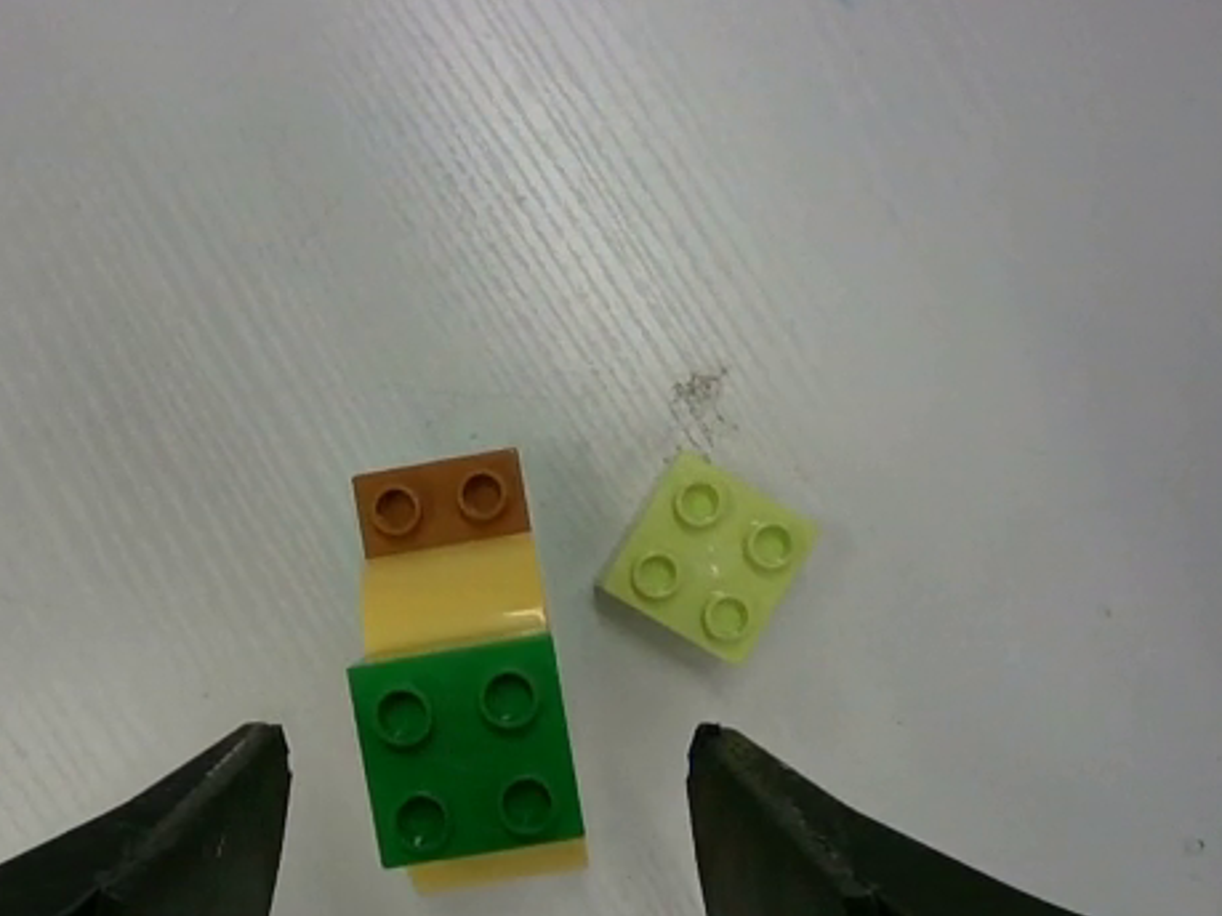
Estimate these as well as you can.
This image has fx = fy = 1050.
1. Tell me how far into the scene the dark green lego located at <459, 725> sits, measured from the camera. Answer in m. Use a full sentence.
The dark green lego located at <459, 725> is at a depth of 0.155 m.
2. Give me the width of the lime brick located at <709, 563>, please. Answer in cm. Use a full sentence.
The true width of the lime brick located at <709, 563> is 3.1 cm.
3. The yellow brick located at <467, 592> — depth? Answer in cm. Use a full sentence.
The camera is separated from the yellow brick located at <467, 592> by 17.9 cm.
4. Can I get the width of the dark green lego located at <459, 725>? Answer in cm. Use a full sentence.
The physical width of the dark green lego located at <459, 725> comes out to 3.0 cm.
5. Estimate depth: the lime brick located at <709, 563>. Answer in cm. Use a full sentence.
The lime brick located at <709, 563> has a depth from the camera of 20.1 cm.
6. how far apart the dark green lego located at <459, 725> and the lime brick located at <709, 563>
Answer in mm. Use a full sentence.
distance from the dark green lego located at <459, 725> to the lime brick located at <709, 563> is roughly 71 mm
